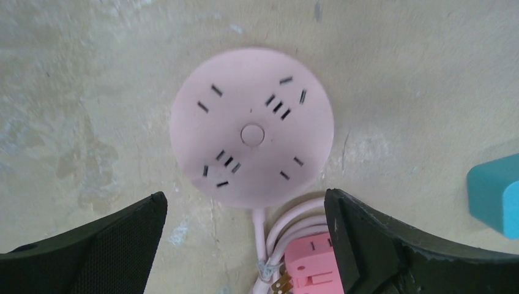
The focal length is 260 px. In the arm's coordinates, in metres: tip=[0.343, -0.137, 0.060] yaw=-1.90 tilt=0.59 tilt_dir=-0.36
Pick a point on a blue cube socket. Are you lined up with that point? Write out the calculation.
Blue cube socket: pixel (492, 177)
Spot straight below the gripper: (250, 179)
Offset right in the image ≈ 0.176 m
Offset up in the image ≈ -0.004 m
Image right, in the arm's axes = (cos(yaw), sin(yaw)) = (cos(-1.90), sin(-1.90)) = (-0.323, -0.946)
Image up, in the arm's axes = (-sin(yaw), cos(yaw)) = (0.946, -0.323)
Move = offset right × image right + offset up × image up = 0.176 × (-0.323, -0.946) + (-0.004) × (0.946, -0.323) = (-0.061, -0.165) m
Goal = tip + move = (0.343, -0.137) + (-0.061, -0.165) = (0.282, -0.302) m
Length of the move = √((-0.061)² + (-0.165)²) = 0.176 m
Lined up (within 0.02 m)? 0.176 ≥ 0.02, so no
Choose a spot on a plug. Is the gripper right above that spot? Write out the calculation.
Plug: pixel (310, 263)
Spot straight below the gripper: (250, 179)
Offset right in the image ≈ 0.043 m
Offset up in the image ≈ -0.065 m
Image right, in the arm's axes = (cos(yaw), sin(yaw)) = (cos(-1.90), sin(-1.90)) = (-0.323, -0.946)
Image up, in the arm's axes = (-sin(yaw), cos(yaw)) = (0.946, -0.323)
Move = offset right × image right + offset up × image up = 0.043 × (-0.323, -0.946) + (-0.065) × (0.946, -0.323) = (-0.075, -0.020) m
Goal = tip + move = (0.343, -0.137) + (-0.075, -0.020) = (0.268, -0.157) m
Length of the move = √((-0.075)² + (-0.020)²) = 0.078 m
Lined up (within 0.02 m)? 0.078 ≥ 0.02, so no
